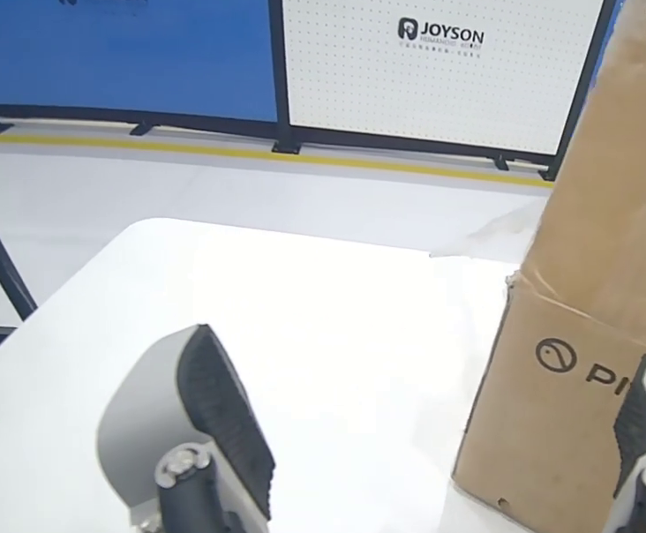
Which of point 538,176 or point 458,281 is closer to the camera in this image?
point 458,281

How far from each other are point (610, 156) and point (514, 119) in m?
2.388

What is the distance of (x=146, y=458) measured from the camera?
8.5 cm

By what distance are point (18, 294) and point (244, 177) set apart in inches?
61.00

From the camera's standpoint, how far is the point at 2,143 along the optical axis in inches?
92.63

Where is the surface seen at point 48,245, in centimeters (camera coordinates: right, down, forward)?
(-90.0, -5.9, 163.3)

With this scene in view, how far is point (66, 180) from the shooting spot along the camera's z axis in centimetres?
204.1

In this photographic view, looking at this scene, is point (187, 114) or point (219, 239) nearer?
point (219, 239)

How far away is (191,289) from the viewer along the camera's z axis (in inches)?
17.79

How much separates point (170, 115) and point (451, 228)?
1.452m

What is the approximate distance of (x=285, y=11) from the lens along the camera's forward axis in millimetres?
2080

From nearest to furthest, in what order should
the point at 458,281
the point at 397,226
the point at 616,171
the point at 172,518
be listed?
the point at 172,518 < the point at 616,171 < the point at 458,281 < the point at 397,226

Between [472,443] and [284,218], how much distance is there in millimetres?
1647

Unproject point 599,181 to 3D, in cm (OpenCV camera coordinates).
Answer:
(10.3, -3.4, 14.7)

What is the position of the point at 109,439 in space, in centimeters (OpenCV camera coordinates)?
(-4.1, 3.3, 8.7)

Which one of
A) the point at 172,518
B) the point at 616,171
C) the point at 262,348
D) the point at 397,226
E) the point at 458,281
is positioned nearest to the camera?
the point at 172,518

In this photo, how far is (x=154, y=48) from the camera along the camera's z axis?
2.158m

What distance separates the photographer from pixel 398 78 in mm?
2191

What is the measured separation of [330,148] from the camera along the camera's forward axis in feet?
8.020

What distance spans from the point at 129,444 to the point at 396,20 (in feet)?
7.616

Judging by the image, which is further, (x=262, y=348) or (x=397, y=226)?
(x=397, y=226)

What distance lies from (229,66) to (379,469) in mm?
2227

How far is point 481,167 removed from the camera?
240.4 cm
